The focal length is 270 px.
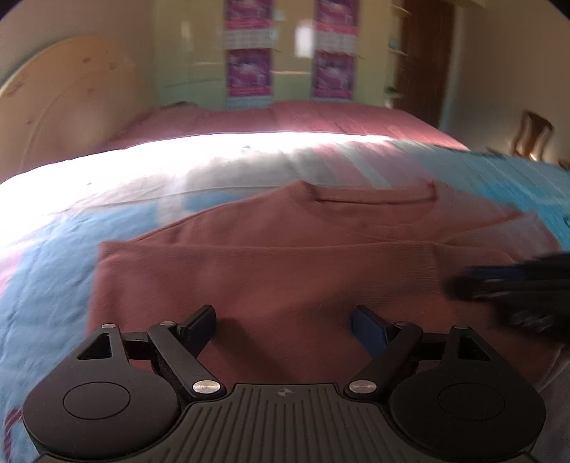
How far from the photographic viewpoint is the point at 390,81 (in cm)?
246.6

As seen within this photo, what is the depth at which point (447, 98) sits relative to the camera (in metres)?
2.683

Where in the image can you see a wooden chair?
(534, 135)

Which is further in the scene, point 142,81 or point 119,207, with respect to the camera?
point 142,81

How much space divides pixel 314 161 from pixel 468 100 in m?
3.545

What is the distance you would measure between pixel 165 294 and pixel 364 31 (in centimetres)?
266.9

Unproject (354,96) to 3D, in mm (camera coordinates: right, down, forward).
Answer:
(644, -1443, 2187)

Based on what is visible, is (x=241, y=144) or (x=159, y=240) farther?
(x=241, y=144)

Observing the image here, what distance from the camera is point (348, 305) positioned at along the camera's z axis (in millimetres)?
158

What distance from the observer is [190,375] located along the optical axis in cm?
6.6

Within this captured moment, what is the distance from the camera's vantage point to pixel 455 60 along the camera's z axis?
2.293 metres

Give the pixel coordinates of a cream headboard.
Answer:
(60, 99)

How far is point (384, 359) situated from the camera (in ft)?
0.238

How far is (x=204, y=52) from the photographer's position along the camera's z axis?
1664 mm

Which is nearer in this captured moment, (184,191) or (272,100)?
(184,191)

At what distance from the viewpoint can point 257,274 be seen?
0.175 metres

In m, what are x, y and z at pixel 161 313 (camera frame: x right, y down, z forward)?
(-0.081, 0.043, 0.152)

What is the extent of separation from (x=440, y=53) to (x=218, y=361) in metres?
3.833

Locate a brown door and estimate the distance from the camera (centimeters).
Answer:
(423, 64), 235.6 centimeters

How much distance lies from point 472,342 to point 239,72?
2372 mm

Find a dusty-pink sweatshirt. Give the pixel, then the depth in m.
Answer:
(292, 256), 0.184 m
